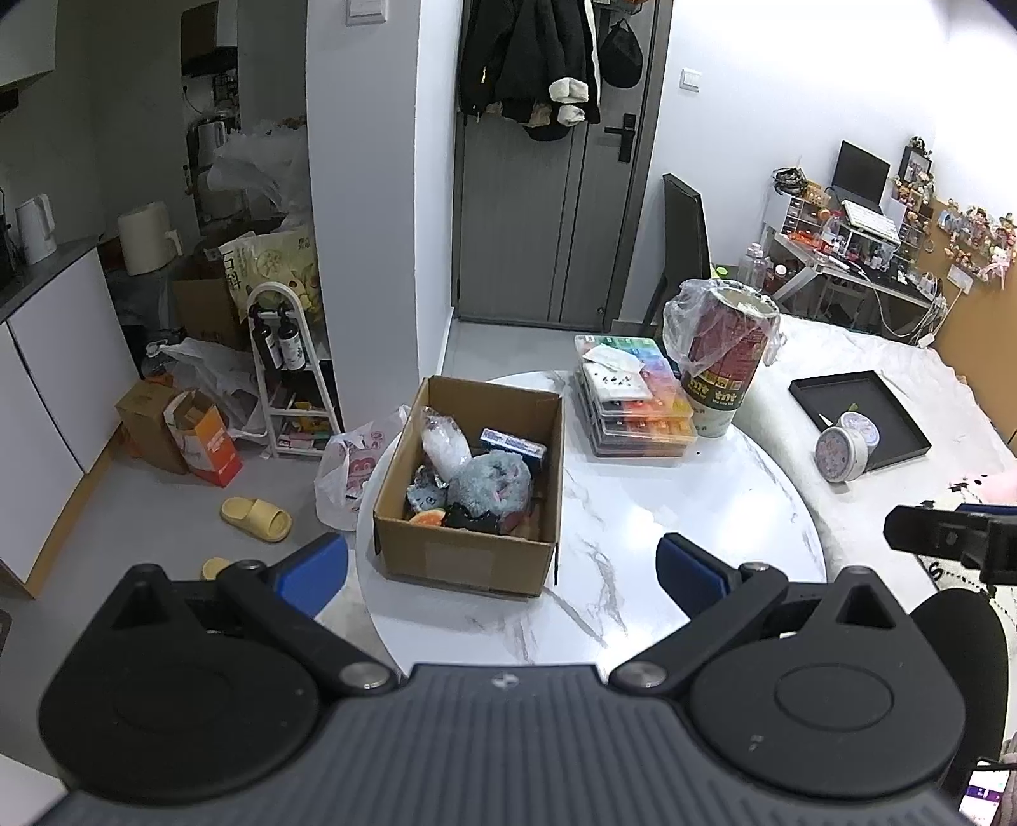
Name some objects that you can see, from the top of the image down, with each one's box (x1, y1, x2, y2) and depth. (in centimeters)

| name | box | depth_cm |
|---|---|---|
| white plastic bag | [206, 121, 311, 229] | 96.7 |
| black laptop | [831, 141, 890, 214] | 151.3 |
| black chair | [641, 173, 710, 336] | 165.0 |
| brown cardboard box | [172, 253, 249, 350] | 142.2 |
| white plastic bag | [663, 278, 786, 377] | 54.1 |
| white step ladder | [247, 282, 341, 457] | 121.7 |
| white plastic bag | [160, 337, 268, 444] | 131.0 |
| black tray | [789, 370, 931, 470] | 102.9 |
| brown cardboard box | [374, 376, 564, 596] | 38.8 |
| brown cardboard box | [116, 381, 188, 474] | 119.4 |
| white plastic bag | [315, 405, 409, 531] | 109.1 |
| white plastic bag | [420, 407, 472, 482] | 48.1 |
| yellow slipper | [221, 497, 292, 543] | 121.2 |
| yellow slipper | [201, 557, 231, 581] | 109.3 |

